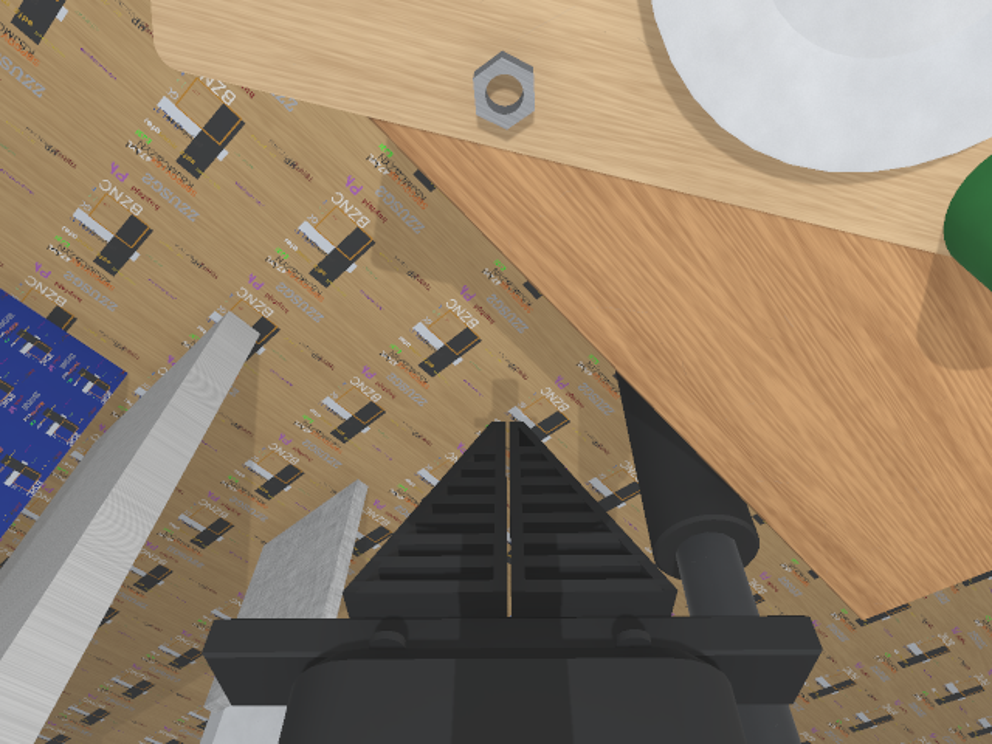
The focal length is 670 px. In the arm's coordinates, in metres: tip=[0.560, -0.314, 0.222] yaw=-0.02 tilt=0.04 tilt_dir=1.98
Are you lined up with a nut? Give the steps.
Nut: pixel (504, 112)
Spot straight below the gripper: (511, 84)
Offset right in the picture ≈ -0.005 m
Offset up in the picture ≈ -0.012 m
Picture right, in the arm's axes = (cos(yaw), sin(yaw)) = (cos(-0.02), sin(-0.02)) = (1.000, -0.020)
Picture up, in the arm's axes = (-sin(yaw), cos(yaw)) = (0.020, 1.000)
Move = offset right × picture right + offset up × picture up = -0.005 × (1.000, -0.020) + (-0.012) × (0.020, 1.000) = (-0.005, -0.012) m
Target = tip + move = (0.560, -0.314) + (-0.005, -0.012) = (0.555, -0.326) m
Distance to move = √((-0.005)² + (-0.012)²) = 0.013 m
Lined up (within 0.02 m)? 0.013 < 0.02, so yes
